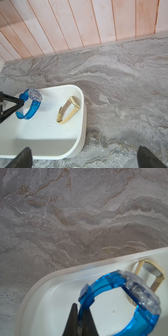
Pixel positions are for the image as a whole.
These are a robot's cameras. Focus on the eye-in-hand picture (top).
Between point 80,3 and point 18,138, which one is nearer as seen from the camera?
point 18,138

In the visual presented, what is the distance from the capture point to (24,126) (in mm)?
386

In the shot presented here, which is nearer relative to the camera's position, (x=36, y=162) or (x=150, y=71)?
(x=36, y=162)

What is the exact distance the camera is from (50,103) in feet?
1.280

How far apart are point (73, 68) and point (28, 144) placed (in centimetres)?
27.1

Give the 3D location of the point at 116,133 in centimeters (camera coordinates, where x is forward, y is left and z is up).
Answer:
(29.0, -7.8, -10.9)

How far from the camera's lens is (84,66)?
453 mm

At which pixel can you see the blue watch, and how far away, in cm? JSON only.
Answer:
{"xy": [35, 95], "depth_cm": 33.5}

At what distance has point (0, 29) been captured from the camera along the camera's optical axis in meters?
0.550

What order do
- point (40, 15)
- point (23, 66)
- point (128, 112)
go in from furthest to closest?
point (23, 66), point (40, 15), point (128, 112)

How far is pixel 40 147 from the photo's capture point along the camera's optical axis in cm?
32.8

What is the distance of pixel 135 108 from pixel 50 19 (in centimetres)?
42.5

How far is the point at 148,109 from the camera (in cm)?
29.6

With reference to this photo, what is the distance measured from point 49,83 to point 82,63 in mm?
143

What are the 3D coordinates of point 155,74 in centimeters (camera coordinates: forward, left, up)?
(34.3, -20.0, 2.6)

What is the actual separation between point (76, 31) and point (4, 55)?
0.431 meters

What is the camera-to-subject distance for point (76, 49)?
20.85 inches

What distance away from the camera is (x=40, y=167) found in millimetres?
308
